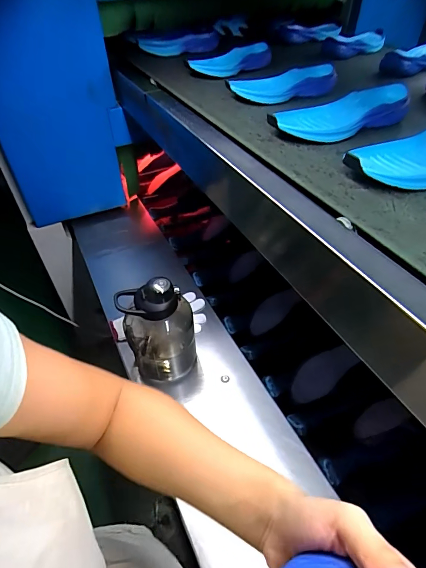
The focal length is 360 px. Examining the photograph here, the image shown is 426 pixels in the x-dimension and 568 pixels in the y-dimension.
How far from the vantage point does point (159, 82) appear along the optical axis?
794 mm

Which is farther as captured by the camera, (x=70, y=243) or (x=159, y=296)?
(x=70, y=243)

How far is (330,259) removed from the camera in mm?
697

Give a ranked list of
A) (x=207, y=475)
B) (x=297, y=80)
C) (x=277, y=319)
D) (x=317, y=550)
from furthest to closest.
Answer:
(x=277, y=319)
(x=297, y=80)
(x=207, y=475)
(x=317, y=550)

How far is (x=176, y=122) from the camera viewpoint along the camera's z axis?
62.7 cm

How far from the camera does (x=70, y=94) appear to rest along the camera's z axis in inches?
39.94

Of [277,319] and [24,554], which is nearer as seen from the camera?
[24,554]

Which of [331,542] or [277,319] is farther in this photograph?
[277,319]

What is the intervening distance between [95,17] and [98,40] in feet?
0.163

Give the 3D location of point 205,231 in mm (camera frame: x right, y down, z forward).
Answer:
(-21, -157, 1073)

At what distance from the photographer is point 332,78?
29.06 inches

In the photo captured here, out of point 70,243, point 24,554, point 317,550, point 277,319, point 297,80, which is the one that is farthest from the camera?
point 70,243

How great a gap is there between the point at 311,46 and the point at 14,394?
1.256 metres

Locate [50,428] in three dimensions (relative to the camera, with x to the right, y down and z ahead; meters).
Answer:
(-0.127, 0.113, 0.277)

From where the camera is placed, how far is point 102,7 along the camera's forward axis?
0.792m

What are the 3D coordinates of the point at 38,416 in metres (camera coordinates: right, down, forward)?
(-0.133, 0.101, 0.270)

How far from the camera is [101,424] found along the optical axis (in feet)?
0.983

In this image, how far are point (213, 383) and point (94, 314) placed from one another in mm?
709

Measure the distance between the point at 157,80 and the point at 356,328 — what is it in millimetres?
706

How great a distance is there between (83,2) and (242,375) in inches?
33.08

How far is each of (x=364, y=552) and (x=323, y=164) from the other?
1.527 ft

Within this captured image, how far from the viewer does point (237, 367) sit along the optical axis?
0.743 m

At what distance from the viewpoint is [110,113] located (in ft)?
3.129
